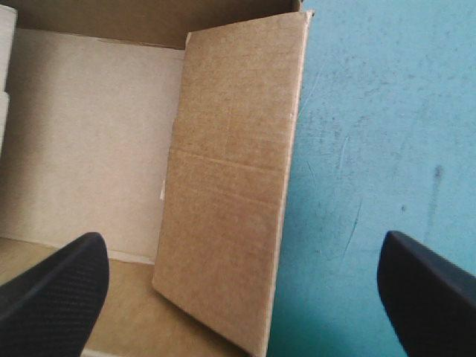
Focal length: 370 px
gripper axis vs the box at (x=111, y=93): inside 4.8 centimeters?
No
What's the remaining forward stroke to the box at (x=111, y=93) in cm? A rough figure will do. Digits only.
21
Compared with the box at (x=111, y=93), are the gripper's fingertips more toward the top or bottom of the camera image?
Bottom
